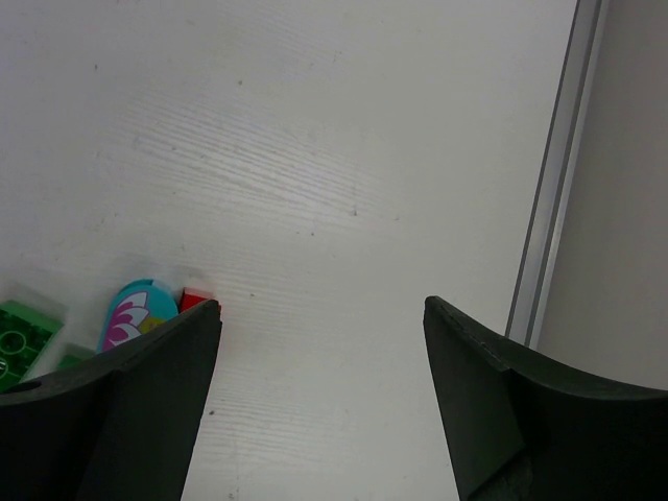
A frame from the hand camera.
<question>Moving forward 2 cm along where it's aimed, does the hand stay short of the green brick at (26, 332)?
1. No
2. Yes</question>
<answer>2</answer>
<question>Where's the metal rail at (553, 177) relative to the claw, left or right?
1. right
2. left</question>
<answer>1</answer>
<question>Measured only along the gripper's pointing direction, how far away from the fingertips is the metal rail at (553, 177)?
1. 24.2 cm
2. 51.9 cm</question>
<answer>1</answer>
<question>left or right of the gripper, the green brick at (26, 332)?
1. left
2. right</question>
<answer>1</answer>
